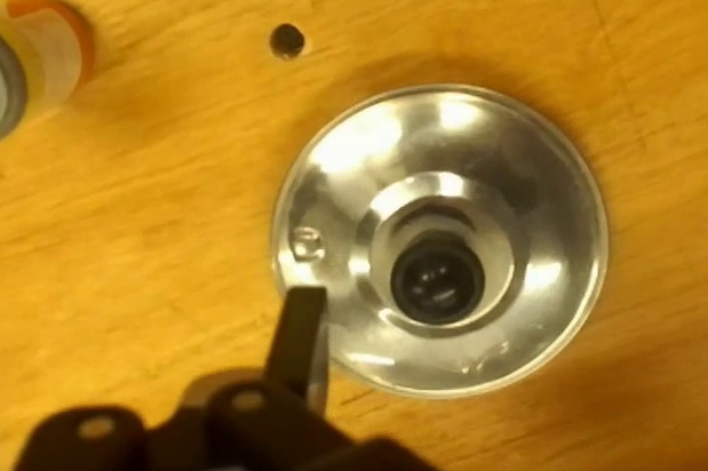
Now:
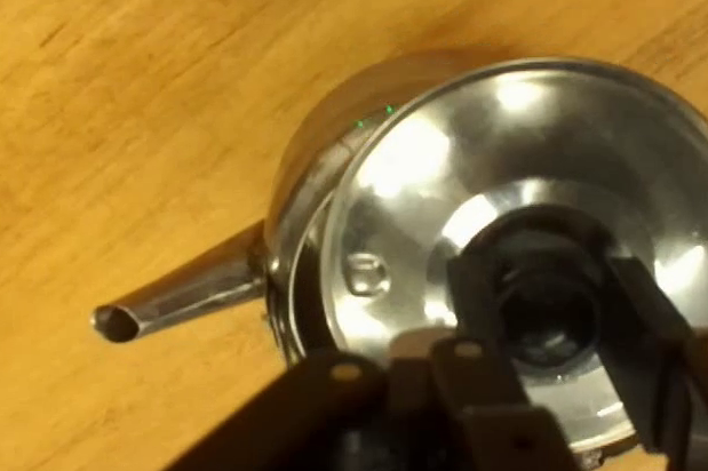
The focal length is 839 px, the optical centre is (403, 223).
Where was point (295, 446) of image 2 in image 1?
on the gripper
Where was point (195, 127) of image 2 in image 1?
out of view
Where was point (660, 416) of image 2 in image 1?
on the gripper
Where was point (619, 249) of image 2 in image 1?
moved
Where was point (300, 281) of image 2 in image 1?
moved
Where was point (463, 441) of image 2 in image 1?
on the gripper
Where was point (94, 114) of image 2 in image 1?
out of view
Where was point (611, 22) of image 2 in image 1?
out of view
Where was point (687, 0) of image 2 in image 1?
out of view
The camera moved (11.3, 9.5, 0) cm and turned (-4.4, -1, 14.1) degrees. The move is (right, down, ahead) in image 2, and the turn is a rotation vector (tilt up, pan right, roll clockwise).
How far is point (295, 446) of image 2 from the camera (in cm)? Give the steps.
In image 1: it moves with the camera, so can't triangulate
Estimated depth ≈ 10.3 cm
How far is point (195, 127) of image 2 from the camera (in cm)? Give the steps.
In image 1: out of view, so can't triangulate
Estimated depth ≈ 28.1 cm
